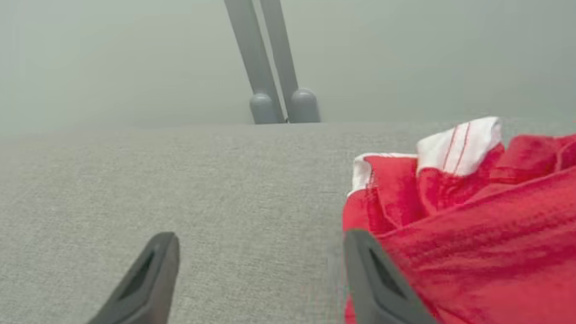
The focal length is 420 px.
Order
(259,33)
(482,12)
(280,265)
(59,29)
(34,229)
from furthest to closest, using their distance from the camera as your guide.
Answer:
(59,29), (259,33), (482,12), (34,229), (280,265)

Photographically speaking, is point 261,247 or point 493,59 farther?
point 493,59

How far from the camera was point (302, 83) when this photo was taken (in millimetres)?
684

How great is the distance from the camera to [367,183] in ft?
0.706

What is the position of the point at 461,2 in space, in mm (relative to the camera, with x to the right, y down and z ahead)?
(209, -193, 554)

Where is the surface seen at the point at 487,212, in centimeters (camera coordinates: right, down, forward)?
(7.0, 1.8, 15.3)

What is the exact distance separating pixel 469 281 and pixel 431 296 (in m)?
0.014

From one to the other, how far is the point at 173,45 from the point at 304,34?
21.4cm

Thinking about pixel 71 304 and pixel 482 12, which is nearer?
pixel 71 304

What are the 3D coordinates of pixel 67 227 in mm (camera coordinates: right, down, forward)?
(-184, 54, 331)

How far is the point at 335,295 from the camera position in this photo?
0.758ft

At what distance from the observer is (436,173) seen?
0.192 m

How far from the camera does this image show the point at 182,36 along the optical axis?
67.4 cm

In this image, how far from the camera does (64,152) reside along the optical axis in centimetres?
45.6

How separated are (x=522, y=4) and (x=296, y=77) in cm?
30.2

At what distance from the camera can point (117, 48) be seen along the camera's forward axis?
713mm

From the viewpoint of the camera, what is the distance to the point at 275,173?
0.334 m

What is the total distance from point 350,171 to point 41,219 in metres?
0.269

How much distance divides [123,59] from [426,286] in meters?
0.697

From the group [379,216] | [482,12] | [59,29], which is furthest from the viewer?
[59,29]

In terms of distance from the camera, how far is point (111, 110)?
80.8cm

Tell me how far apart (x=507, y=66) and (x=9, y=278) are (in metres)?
0.616

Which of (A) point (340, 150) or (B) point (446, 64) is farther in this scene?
(B) point (446, 64)
